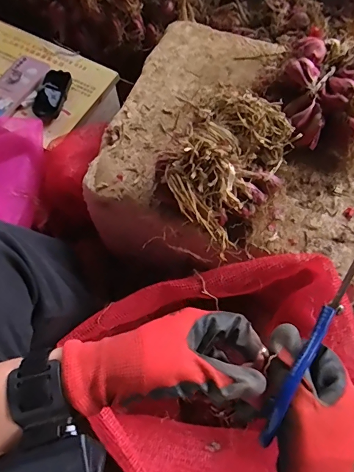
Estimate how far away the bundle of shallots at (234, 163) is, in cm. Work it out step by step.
Edge pixels: (267, 100), (186, 221)
Physical span ≈ 19.1 cm
Span in the image = √((267 − 186)² + (221 − 100)²) = 146 px
Focal length ≈ 380 px
Depth = focal length × physical span / span in the image = 380 × 19.1 / 146 = 49.7 cm
